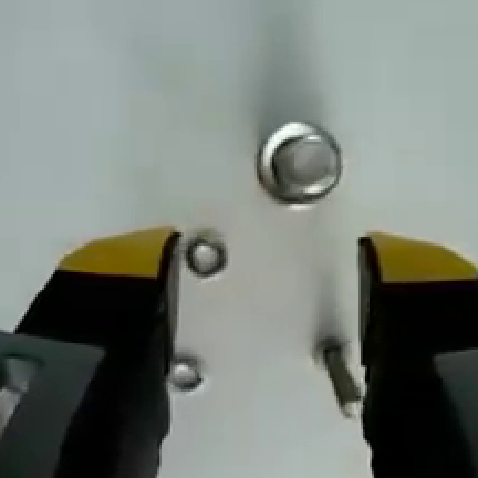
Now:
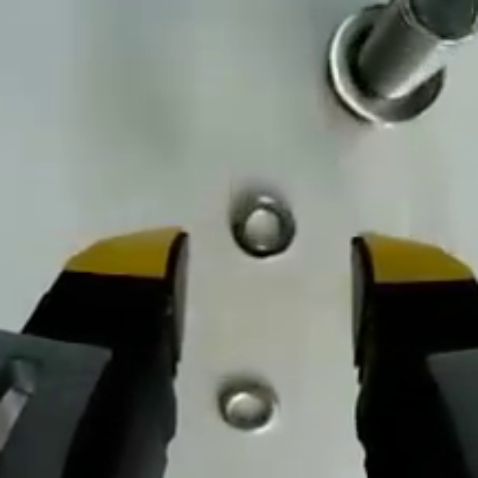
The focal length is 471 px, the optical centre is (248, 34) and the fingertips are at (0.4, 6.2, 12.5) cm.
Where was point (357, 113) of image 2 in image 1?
[274, 192]
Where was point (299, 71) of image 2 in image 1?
[246, 144]
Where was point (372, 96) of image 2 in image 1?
[286, 185]
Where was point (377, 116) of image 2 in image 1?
[287, 196]
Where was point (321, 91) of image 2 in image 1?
[257, 166]
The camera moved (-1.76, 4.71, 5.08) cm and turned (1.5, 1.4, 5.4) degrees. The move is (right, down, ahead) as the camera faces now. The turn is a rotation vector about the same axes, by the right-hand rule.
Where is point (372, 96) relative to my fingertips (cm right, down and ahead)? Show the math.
Same point in image 1: (286, 185)
Lens distortion: small
Without the rotation = (286, 185) rotated by (-1.5, -1.4, -5.4) degrees = (289, 195)
Disparity in y = 195 - 96 = 99 px
Pixels from centre = 195 - 34 = 161 px
Depth = (focal length * move down - pixels from centre * move ahead) / disparity = (471 * 4.71 - 161 * 5.08) / 99 = (2218.41 - 817.88) / 99 = 1400.53 / 99 = 14.1 cm
Right of the camera = (x - centre x) * depth / focal length = (372 - 248) * 14.1 / 471 = 3.7 cm
Down from the camera = (y - centre y) * depth / focal length = (96 - 34) * 14.1 / 471 = 1.9 cm
Offset = (right, down, depth) - fingertips = (3.7, 1.9, 14.1) - (0.4, 6.2, 12.5) = (3.3, -4.3, 1.6) cm
Would the fingertips close on that exact spot? no
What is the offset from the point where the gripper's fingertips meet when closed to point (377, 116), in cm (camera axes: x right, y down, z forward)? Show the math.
Same point in image 1: (287, 196)
Lens distortion: too large to triangulate
Depth by eye ~ 13.1 cm
Right of the camera ~ 3.7 cm
Down from the camera ~ 2.4 cm
Offset = (right, down, depth) - fingertips = (3.7, 2.4, 13.1) - (0.4, 6.2, 12.5) = (3.3, -3.8, 0.6) cm
Would the fingertips close on that exact spot? no
